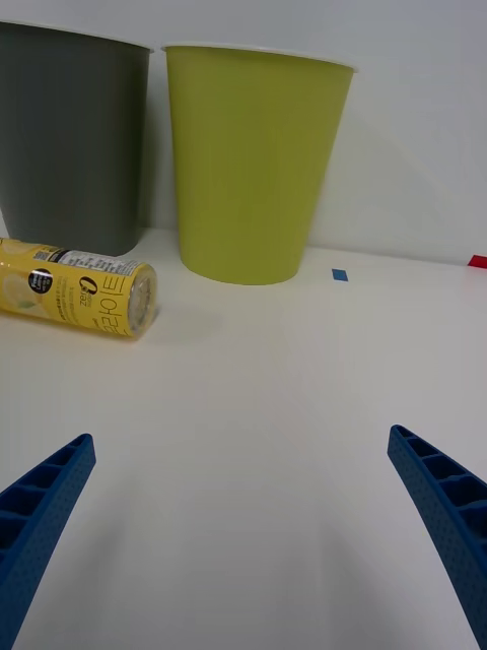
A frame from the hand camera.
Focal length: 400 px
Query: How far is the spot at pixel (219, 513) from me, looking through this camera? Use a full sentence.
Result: The spot at pixel (219, 513) appears at a camera distance of 8.3in.
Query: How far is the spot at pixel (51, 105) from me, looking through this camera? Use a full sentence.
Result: The spot at pixel (51, 105) appears at a camera distance of 14.8in.
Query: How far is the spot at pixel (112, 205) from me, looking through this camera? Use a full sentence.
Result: The spot at pixel (112, 205) appears at a camera distance of 18.3in.
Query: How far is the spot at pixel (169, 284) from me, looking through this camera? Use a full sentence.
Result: The spot at pixel (169, 284) appears at a camera distance of 17.6in.
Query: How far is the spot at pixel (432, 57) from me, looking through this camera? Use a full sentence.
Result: The spot at pixel (432, 57) appears at a camera distance of 19.0in.
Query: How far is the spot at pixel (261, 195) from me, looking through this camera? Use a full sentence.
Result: The spot at pixel (261, 195) appears at a camera distance of 16.2in.
